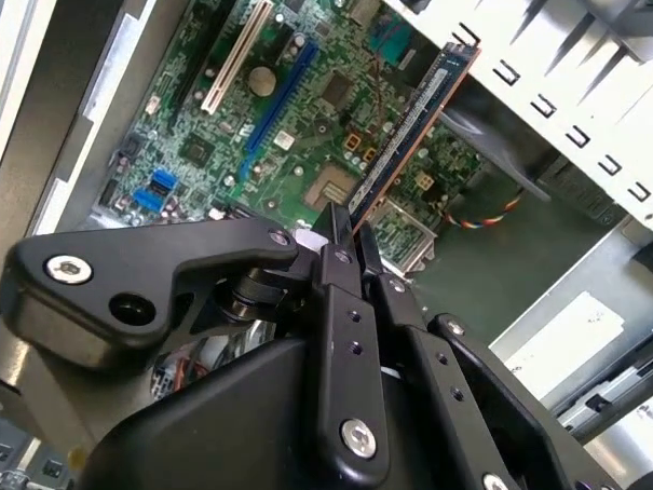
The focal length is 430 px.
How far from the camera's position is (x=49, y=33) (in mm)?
158

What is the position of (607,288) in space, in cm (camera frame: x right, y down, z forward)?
(15.7, 2.4, 23.7)

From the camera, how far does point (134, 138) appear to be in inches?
12.92

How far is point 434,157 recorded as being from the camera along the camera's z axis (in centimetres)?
34.6

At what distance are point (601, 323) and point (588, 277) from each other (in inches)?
1.40

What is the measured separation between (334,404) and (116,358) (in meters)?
0.034

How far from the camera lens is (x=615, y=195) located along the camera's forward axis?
19.4 centimetres

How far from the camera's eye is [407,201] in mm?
362

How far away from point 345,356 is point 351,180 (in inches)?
11.13

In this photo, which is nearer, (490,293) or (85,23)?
(85,23)

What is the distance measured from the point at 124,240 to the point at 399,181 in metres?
0.296

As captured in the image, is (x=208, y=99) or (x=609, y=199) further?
(x=208, y=99)

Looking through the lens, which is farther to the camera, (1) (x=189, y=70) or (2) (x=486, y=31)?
(1) (x=189, y=70)

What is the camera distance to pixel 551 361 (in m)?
0.261

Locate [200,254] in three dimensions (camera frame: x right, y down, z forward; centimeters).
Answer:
(-2.6, 0.2, 8.7)

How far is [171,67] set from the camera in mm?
308

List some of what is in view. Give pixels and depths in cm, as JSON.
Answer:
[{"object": "ram", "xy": [413, 121], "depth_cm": 13.7}]

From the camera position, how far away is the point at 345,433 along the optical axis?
6.3cm
